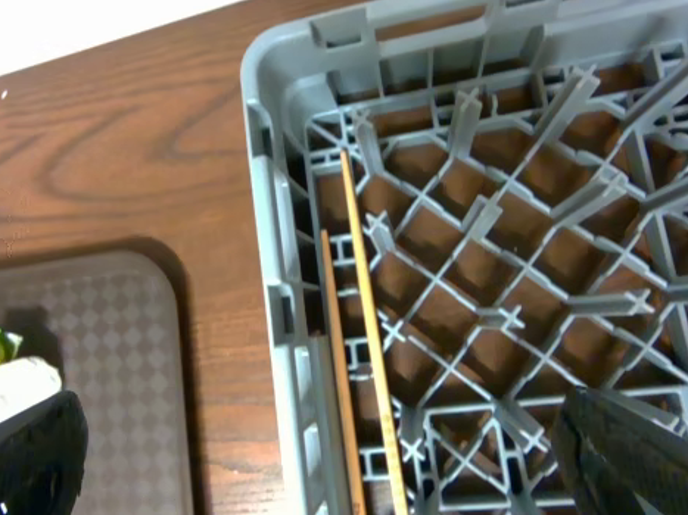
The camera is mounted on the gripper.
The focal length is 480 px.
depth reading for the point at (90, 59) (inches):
15
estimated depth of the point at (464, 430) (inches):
12
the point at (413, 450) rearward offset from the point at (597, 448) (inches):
8
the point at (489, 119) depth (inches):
12
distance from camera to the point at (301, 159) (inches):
12
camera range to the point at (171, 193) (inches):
14
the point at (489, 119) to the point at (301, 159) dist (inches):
5
